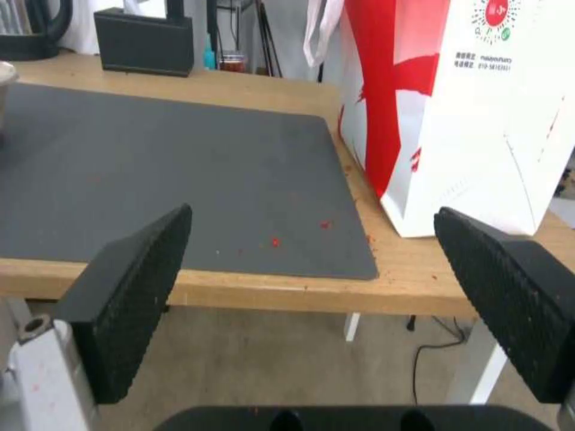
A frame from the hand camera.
| depth to pixel (87,126) (meters) | 0.47 |
| pixel (311,172) depth from viewpoint (meters) | 0.45 |
| pixel (254,43) range from camera (meters) | 2.87 |
| dist pixel (199,319) to pixel (87,126) (meters) | 0.94 |
| farther object (pixel (169,24) | pixel (426,354)) | pixel (426,354) |
